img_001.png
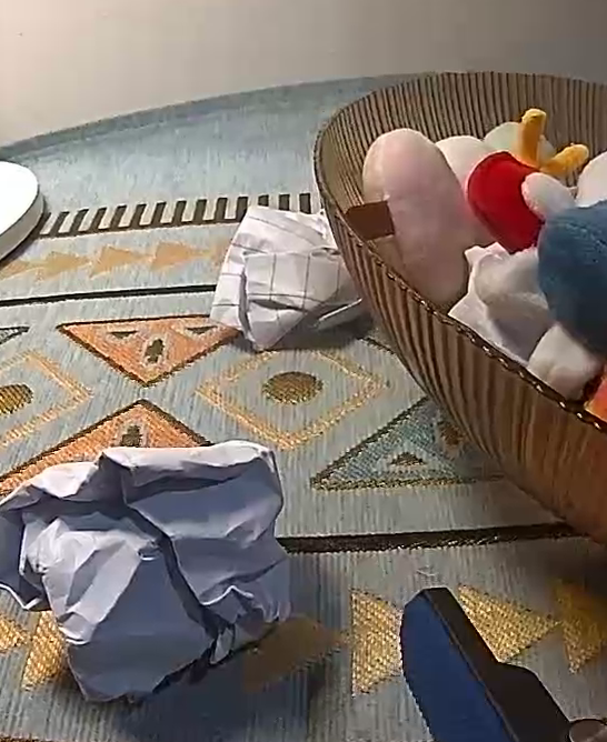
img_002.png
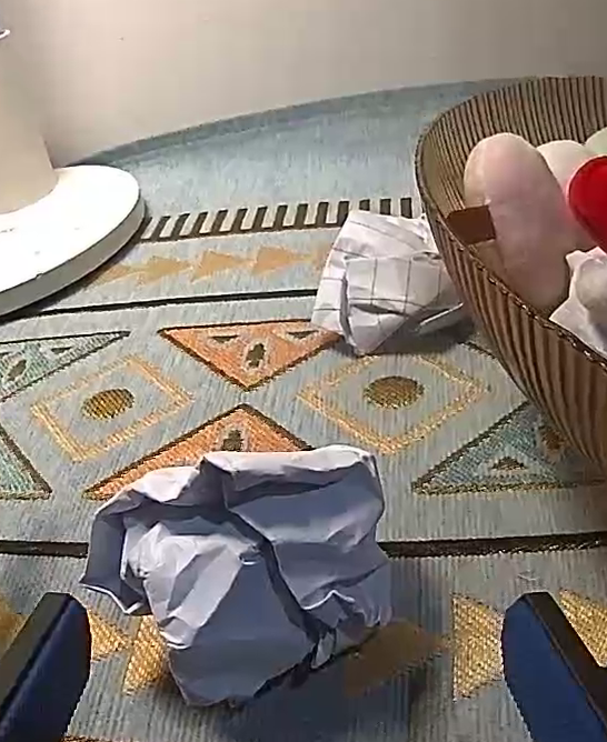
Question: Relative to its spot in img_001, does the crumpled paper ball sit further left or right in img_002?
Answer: right

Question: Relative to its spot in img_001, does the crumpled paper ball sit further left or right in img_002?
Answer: right

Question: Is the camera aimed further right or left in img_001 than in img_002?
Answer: right

